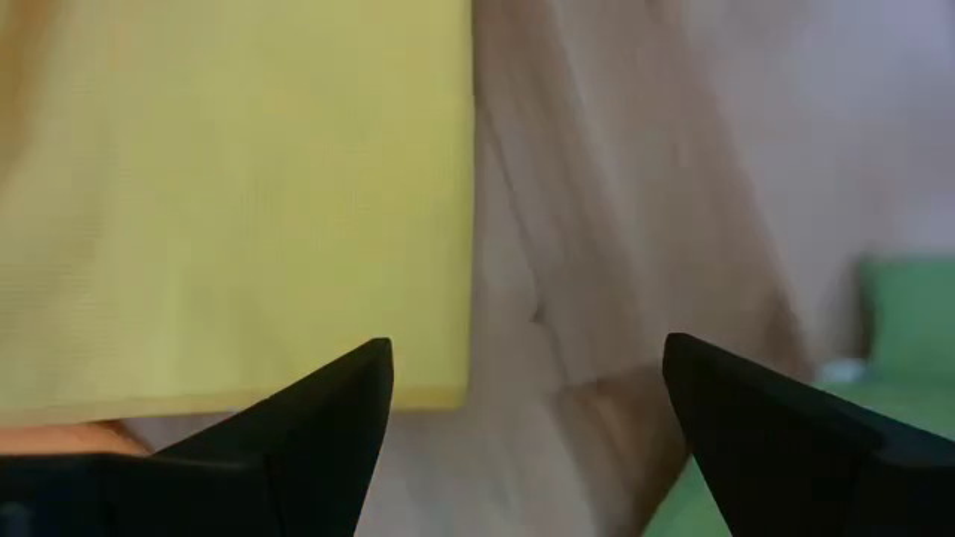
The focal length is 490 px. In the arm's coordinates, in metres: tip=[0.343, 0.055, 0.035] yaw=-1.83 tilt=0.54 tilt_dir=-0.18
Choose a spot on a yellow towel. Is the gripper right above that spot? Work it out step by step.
Yellow towel: pixel (236, 181)
Going straight down, the gripper lands at: (520, 359)
Error right in the picture ≈ -0.095 m
Error up in the picture ≈ 0.060 m
Picture right, in the arm's axes = (cos(yaw), sin(yaw)) = (cos(-1.83), sin(-1.83)) = (-0.256, -0.967)
Picture up, in the arm's axes = (-sin(yaw), cos(yaw)) = (0.967, -0.256)
Move = error right × picture right + error up × picture up = -0.095 × (-0.256, -0.967) + 0.060 × (0.967, -0.256) = (0.082, 0.077) m
New position = tip + move = (0.343, 0.055) + (0.082, 0.077) = (0.425, 0.132) m
Length of the move = √(0.082² + 0.077²) = 0.112 m
Lined up (within 0.02 m)? 0.112 ≥ 0.02, so no
